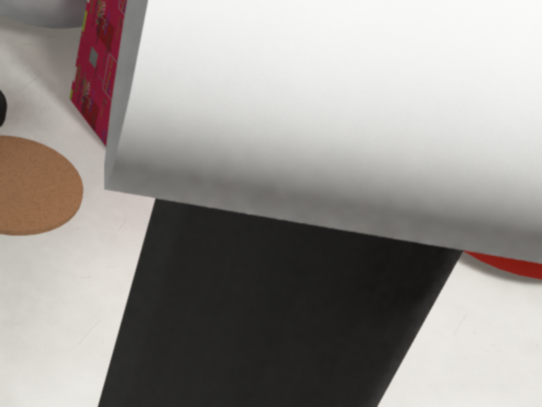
Guess how far pixel (412, 28) is from the lens. I need it in centimetres. Round it. -> about 35 centimeters
ok so pixel (160, 114) and pixel (28, 231), which one is further away from the camera in this shot -> pixel (28, 231)
For this image, is pixel (3, 230) less than 140 centimeters away from the camera? True or false? -> true
Pixel (3, 230) from pixel (412, 28), distance? I need it in centimetres. Round it. -> about 75 centimeters
Looking at this photo, is pixel (517, 271) or pixel (449, 19) farther from where the picture was taken? -> pixel (517, 271)
Distance of pixel (463, 38) from the lens? I need it in centimetres. Round it. -> about 35 centimeters
